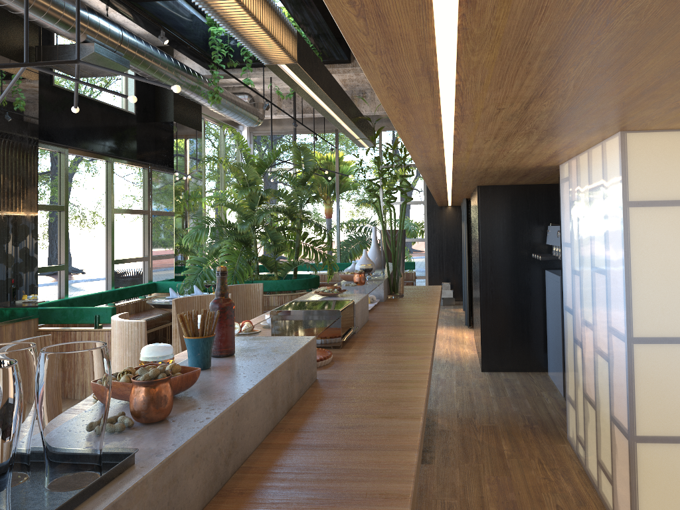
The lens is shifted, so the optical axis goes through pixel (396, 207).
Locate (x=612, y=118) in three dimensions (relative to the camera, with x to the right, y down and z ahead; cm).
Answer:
(92, -38, 250)

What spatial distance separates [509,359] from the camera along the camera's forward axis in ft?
20.9

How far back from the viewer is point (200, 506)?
1123 mm

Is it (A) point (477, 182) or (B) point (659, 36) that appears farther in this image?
(A) point (477, 182)

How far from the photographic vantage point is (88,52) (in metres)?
5.92

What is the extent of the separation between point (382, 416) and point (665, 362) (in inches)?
68.4

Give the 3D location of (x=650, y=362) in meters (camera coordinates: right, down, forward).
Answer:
(1.21, 0.73, 2.80)

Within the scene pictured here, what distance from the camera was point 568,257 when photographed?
13.7ft

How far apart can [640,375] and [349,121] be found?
2.36 metres

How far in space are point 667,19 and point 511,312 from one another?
536 cm

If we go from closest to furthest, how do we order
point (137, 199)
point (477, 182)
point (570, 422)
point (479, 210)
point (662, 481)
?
point (662, 481) → point (570, 422) → point (477, 182) → point (479, 210) → point (137, 199)

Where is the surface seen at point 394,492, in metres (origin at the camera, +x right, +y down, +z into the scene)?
(0.00, 0.57, 1.19)

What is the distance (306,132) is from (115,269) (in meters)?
5.89

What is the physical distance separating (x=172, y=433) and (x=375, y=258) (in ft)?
11.3

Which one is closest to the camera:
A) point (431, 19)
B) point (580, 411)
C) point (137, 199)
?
point (431, 19)

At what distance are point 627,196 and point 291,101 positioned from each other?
1026cm

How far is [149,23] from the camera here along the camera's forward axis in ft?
22.8

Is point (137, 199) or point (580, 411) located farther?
point (137, 199)

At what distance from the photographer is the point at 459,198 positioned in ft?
31.0

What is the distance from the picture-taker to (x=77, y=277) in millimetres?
7294

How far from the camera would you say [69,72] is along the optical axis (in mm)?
6373

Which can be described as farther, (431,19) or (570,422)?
(570,422)

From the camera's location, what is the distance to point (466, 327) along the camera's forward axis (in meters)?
9.28
